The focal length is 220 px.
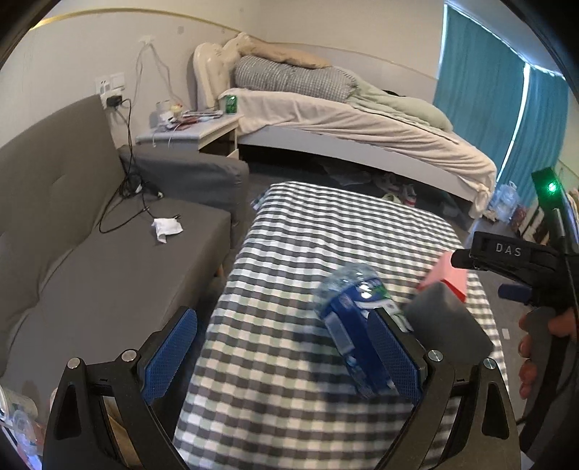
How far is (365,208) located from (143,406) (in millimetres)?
413

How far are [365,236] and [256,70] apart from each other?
4.820 ft

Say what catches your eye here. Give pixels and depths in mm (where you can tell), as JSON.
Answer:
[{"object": "grey cup", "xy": [445, 325], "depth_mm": 149}, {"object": "bed", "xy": [344, 119], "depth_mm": 1106}, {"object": "grey sofa", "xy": [91, 260], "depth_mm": 477}, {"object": "pink cup", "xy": [449, 278], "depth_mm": 192}, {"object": "water bottle", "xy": [355, 311]}]

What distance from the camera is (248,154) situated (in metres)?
1.659

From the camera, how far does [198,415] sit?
0.139 m

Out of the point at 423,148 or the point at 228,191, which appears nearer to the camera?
the point at 228,191

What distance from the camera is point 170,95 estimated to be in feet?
3.066

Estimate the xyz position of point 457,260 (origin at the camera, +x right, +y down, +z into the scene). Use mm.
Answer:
(171, 12, 166)

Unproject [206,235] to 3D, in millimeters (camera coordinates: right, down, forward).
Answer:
(-210, -33, 605)

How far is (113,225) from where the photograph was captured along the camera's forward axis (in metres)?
0.588

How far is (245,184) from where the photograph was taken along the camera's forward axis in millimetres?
685

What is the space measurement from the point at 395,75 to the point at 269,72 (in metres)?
1.745

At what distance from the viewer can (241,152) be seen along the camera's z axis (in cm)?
164.5

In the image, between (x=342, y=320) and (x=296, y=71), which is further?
(x=296, y=71)

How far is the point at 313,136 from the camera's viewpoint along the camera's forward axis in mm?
1186

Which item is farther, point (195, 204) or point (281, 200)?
point (195, 204)

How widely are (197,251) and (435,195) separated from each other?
187.5 cm

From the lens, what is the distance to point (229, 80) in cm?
120.0
